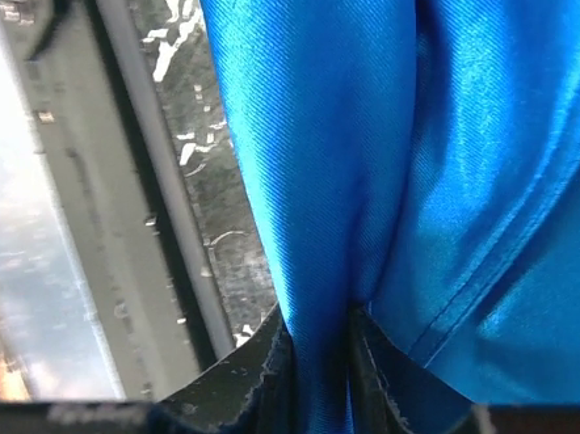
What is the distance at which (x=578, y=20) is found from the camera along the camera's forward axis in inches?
3.42

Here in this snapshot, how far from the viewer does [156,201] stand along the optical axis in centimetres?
24.6

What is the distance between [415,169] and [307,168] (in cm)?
2.8

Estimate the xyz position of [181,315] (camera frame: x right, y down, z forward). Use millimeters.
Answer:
(-51, 47, 247)

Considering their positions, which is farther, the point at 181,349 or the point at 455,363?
the point at 181,349

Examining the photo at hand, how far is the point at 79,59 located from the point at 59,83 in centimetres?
3.2

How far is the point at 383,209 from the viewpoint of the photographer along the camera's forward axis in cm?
11.9

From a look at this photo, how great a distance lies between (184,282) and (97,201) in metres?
0.08

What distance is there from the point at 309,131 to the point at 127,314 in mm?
221

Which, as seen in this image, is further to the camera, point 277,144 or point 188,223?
point 188,223

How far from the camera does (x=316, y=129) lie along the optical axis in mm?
106

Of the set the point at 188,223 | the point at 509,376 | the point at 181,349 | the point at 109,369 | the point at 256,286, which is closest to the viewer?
the point at 509,376

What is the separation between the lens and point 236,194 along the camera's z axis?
188mm

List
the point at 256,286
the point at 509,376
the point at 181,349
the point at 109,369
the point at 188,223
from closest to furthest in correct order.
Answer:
the point at 509,376 < the point at 256,286 < the point at 188,223 < the point at 181,349 < the point at 109,369

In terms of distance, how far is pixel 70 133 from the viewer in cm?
29.0

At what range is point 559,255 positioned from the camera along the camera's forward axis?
10.0cm

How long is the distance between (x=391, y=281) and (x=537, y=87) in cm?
5.6

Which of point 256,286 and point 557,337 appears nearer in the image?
point 557,337

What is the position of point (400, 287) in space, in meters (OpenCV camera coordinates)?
(0.028, 0.018, 0.126)

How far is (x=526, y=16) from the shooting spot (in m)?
0.09

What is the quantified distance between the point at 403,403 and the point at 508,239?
1.90 inches

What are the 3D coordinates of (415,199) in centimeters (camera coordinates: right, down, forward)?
(2.9, -0.4, 11.9)

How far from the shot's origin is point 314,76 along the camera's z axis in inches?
4.08
